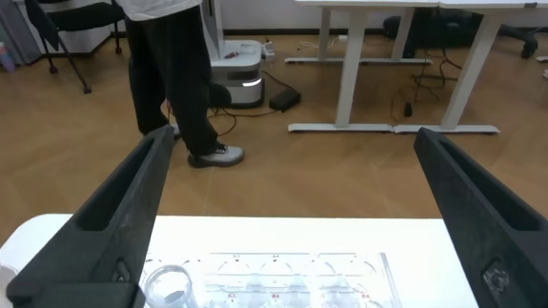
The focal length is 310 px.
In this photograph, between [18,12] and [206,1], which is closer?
[206,1]

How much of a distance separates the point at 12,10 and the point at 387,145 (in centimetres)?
287.5

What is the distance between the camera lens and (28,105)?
78.00 inches

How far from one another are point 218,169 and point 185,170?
0.162 m

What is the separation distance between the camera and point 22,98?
2.047 m

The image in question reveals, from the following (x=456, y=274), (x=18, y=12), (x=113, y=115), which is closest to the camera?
(x=456, y=274)

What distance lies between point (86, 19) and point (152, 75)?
113.3 cm

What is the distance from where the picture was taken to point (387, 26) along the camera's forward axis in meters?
2.865

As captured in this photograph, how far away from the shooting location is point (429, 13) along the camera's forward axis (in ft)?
8.478

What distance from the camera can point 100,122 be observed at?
182.4 cm

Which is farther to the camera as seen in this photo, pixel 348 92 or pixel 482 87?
pixel 482 87

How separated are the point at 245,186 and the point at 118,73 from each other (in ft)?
5.246

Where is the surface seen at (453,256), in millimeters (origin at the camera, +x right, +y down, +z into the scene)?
(205, 118, 355)

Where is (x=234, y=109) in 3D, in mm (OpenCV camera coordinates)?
(-246, -281, 1929)

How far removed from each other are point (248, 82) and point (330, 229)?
1.575 meters

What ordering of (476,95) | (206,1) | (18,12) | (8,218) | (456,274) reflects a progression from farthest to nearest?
(18,12)
(476,95)
(206,1)
(8,218)
(456,274)

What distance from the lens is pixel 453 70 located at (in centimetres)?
239.1

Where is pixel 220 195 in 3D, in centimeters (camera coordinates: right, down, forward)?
(-23.8, 18.2, 137.3)

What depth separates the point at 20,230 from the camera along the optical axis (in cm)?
37.7

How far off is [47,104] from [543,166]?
2.892 m

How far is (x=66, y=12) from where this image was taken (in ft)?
6.636

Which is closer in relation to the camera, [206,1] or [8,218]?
[8,218]

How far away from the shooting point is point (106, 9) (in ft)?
6.976
